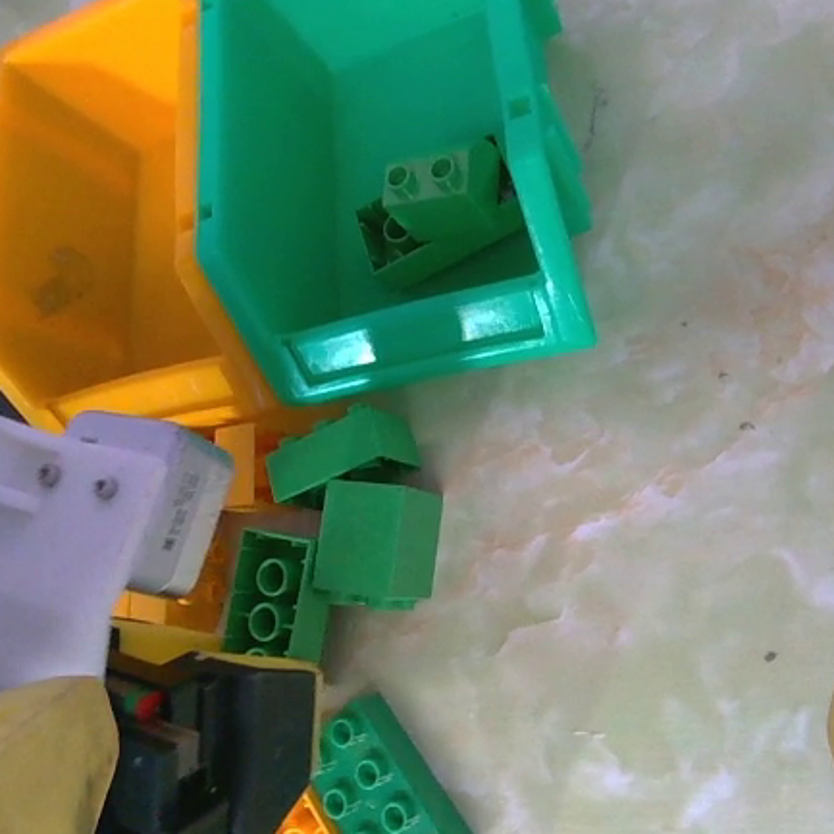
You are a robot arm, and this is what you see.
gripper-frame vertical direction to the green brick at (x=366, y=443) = down
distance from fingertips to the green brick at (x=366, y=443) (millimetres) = 178
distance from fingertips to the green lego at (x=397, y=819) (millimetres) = 182
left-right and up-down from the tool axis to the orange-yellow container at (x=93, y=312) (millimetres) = left by 172 / down by 32
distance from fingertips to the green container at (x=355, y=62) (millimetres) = 320
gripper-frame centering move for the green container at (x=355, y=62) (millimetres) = left by 48 / up by 74
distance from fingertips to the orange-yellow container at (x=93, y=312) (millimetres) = 319
